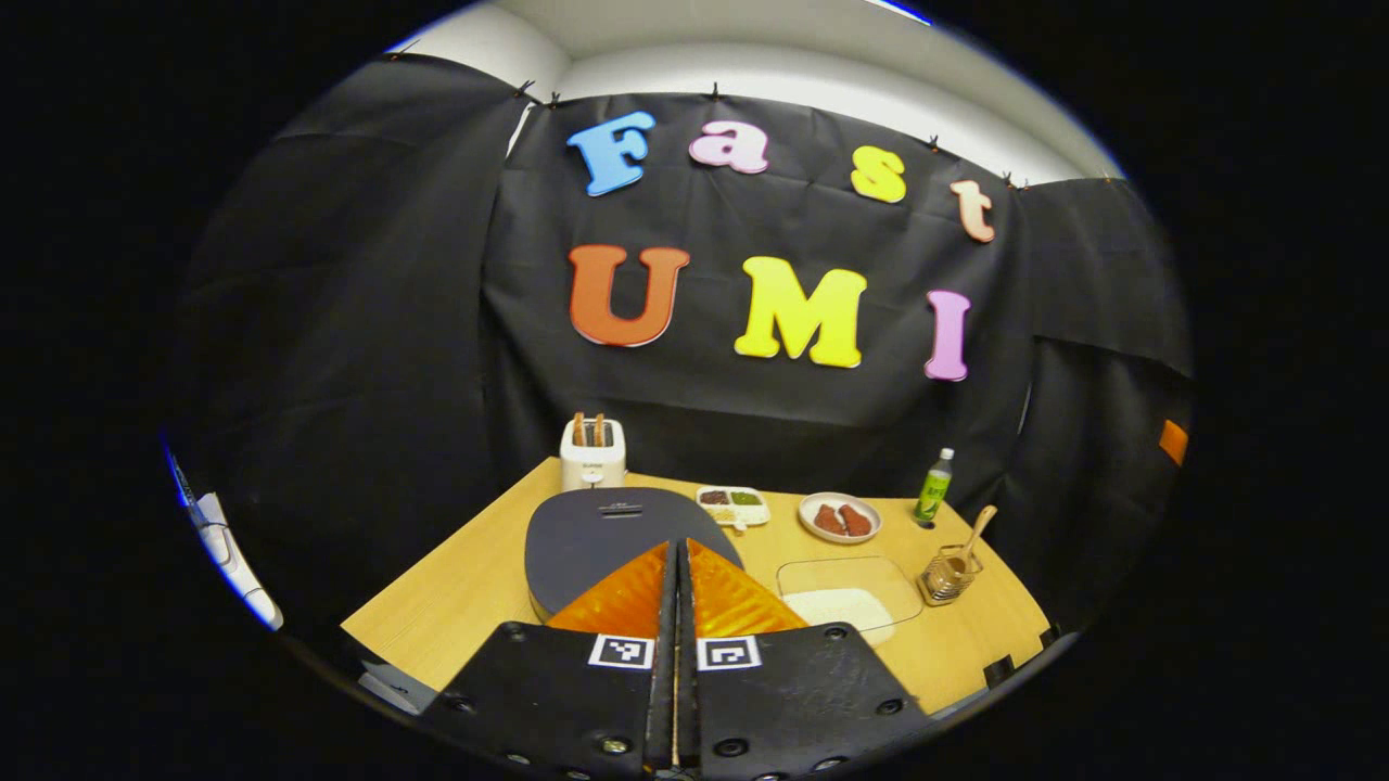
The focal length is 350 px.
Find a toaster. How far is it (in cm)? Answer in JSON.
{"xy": [594, 453], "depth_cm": 55.6}
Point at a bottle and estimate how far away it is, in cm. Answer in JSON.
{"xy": [934, 488], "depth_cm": 58.0}
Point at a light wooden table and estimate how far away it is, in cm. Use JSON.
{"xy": [467, 590], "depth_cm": 33.1}
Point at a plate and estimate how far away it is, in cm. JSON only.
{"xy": [840, 537], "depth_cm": 54.5}
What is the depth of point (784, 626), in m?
0.072
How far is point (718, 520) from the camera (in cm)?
61.6
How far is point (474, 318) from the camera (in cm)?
76.4
